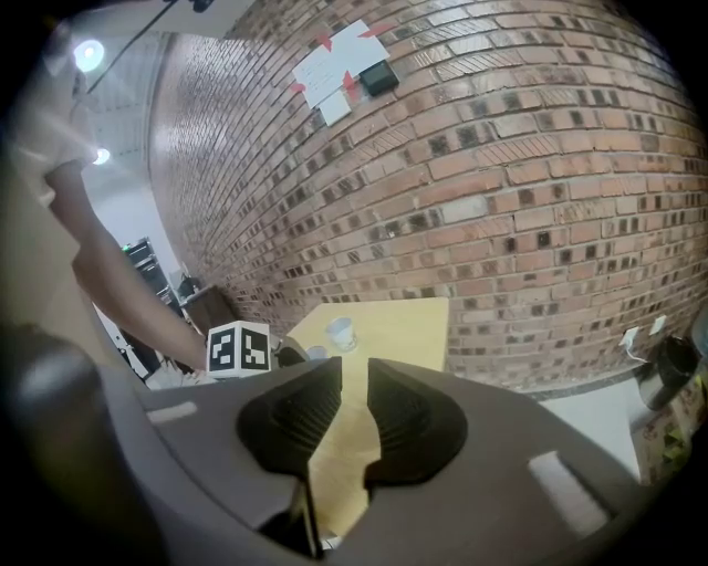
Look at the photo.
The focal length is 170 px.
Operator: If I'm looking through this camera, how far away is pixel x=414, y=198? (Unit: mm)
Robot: Its depth is about 427 millimetres.
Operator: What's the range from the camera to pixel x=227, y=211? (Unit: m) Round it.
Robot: I'd say 0.90 metres.
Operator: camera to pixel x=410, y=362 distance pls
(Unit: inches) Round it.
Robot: 14 inches.
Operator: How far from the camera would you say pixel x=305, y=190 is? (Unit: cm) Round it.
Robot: Around 57 centimetres.
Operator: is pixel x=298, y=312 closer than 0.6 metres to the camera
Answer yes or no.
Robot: No.
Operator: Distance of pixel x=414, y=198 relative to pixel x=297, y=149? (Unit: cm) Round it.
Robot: Close to 45 centimetres.
